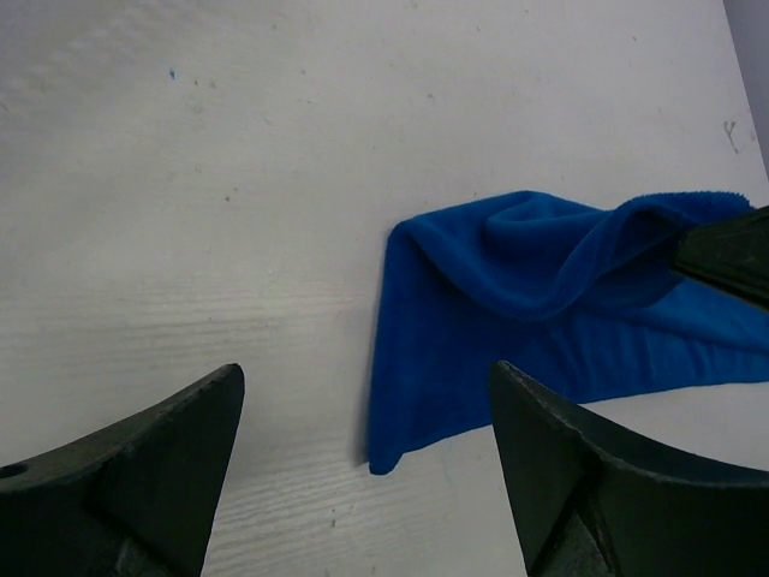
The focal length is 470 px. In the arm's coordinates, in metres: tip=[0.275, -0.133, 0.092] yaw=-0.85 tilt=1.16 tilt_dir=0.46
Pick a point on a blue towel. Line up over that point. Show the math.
Blue towel: pixel (498, 275)
Going straight down, the gripper lands at: (281, 382)
Error right in the picture ≈ 0.119 m
Error up in the picture ≈ 0.063 m
Picture right, in the arm's axes = (cos(yaw), sin(yaw)) = (cos(-0.85), sin(-0.85)) = (0.660, -0.751)
Picture up, in the arm's axes = (-sin(yaw), cos(yaw)) = (0.751, 0.660)
Move = error right × picture right + error up × picture up = 0.119 × (0.660, -0.751) + 0.063 × (0.751, 0.660) = (0.126, -0.048) m
Goal = tip + move = (0.275, -0.133) + (0.126, -0.048) = (0.401, -0.181) m
Distance to move = √(0.126² + (-0.048)²) = 0.135 m
Lined up before the move (within 0.02 m)? 0.135 ≥ 0.02, so no
